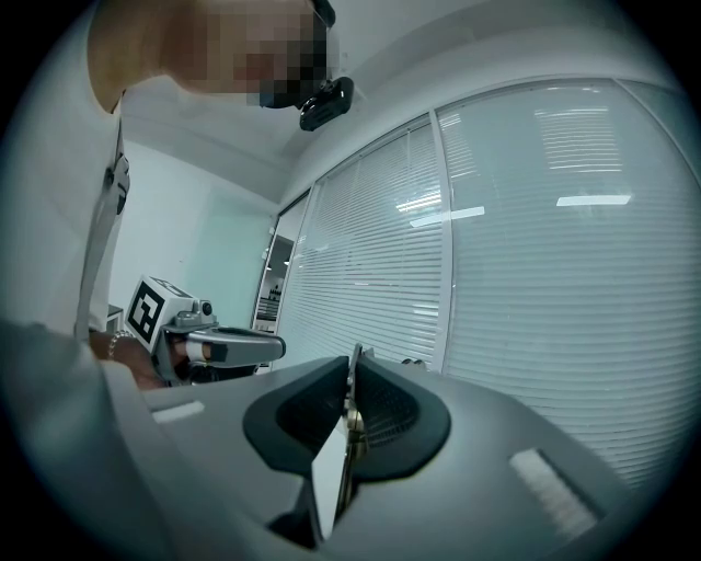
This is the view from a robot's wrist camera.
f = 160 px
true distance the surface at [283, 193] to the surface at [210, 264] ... 53 inches.
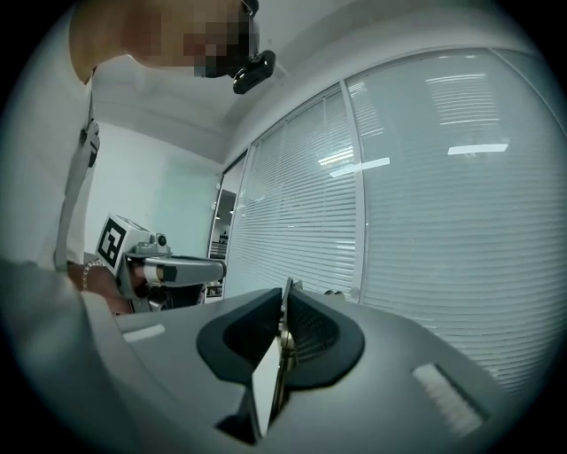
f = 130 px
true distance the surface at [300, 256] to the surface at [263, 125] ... 55 inches.
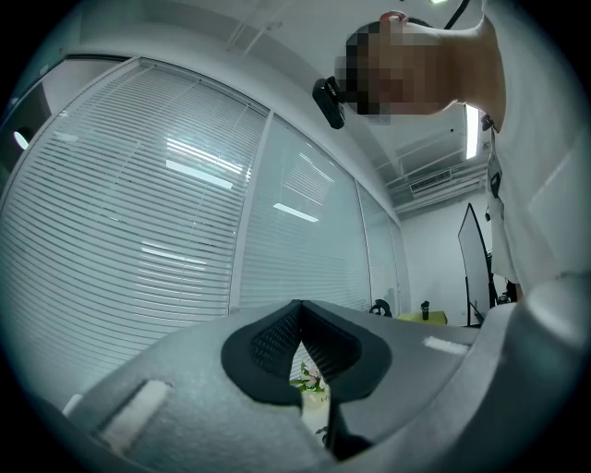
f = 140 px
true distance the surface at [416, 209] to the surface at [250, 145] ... 143 inches.
